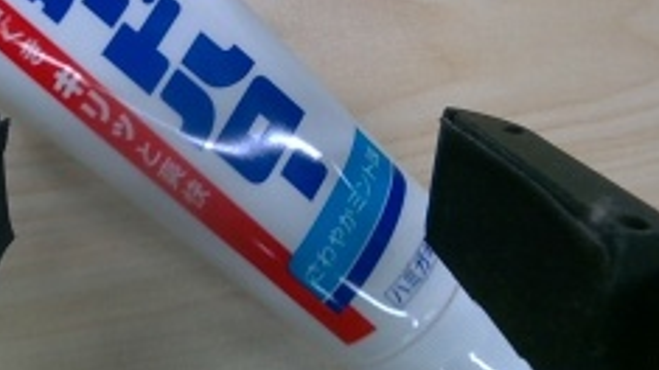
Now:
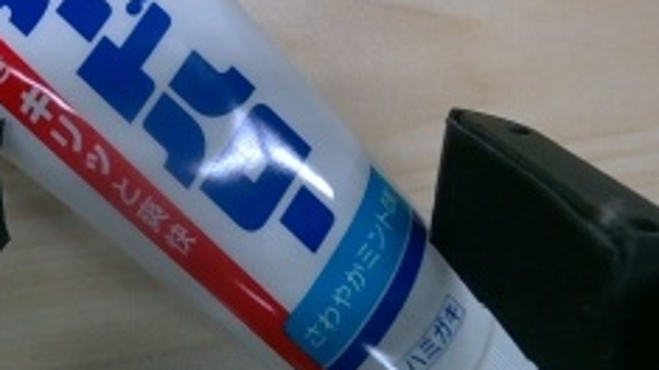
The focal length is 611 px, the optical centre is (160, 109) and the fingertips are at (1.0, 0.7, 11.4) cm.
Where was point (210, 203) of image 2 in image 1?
[221, 161]
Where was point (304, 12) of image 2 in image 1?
[291, 1]
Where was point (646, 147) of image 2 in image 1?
[601, 115]
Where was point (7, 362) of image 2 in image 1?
[40, 319]
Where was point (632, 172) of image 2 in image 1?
[590, 137]
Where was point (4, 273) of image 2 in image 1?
[35, 240]
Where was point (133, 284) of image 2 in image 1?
[150, 246]
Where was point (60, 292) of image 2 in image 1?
[86, 255]
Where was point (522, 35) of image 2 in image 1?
[486, 17]
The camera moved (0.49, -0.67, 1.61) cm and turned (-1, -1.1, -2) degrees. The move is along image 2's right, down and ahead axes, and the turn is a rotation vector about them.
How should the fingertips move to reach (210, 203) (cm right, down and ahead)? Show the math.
Same point in image 1: (221, 161)
Lens distortion: small
Without the rotation = (221, 161) rotated by (1, 1.1, 2) degrees = (231, 153)
Shift in y = 153 - 203 = -50 px
Pixels from centre = 153 - 109 = 44 px
Depth = (focal length × move down - pixels from centre × move ahead) / shift = (611 × (-0.67) - 44 × 1.61) / (-50) = (-409.37 - 70.84) / (-50) = -480.21 / (-50) = 9.6 cm
Right of the camera = (x - centre x) × depth / focal length = (210 - 160) × 9.6 / 611 = 0.8 cm
Down from the camera = (y - centre y) × depth / focal length = (203 - 109) × 9.6 / 611 = 1.5 cm
From the fingertips = (right, down, depth) - fingertips = (0.8, 1.5, 9.6) - (1.0, 0.7, 11.4) = (-0.2, 0.8, -1.8) cm
Between the fingers? yes
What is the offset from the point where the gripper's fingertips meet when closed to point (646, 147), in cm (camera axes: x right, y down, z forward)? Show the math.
Same point in image 1: (601, 115)
Lens distortion: small
Without the rotation = (601, 115) rotated by (1, 1.1, 2) degrees = (619, 120)
Shift in x = 619 - 646 = -27 px
Pixels from centre = 619 - 160 = 459 px
Depth = (focal length × move right - pixels from centre × move ahead) / shift = (611 × 0.49 - 459 × 1.61) / (-27) = (299.39 - 738.99) / (-27) = -439.6 / (-27) = 16.3 cm
Right of the camera = (x - centre x) × depth / focal length = (646 - 160) × 16.3 / 611 = 13.0 cm
Down from the camera = (y - centre y) × depth / focal length = (147 - 109) × 16.3 / 611 = 1.0 cm
From the fingertips = (right, down, depth) - fingertips = (13.0, 1.0, 16.3) - (1.0, 0.7, 11.4) = (12.0, 0.3, 4.9) cm
Between the fingers? no
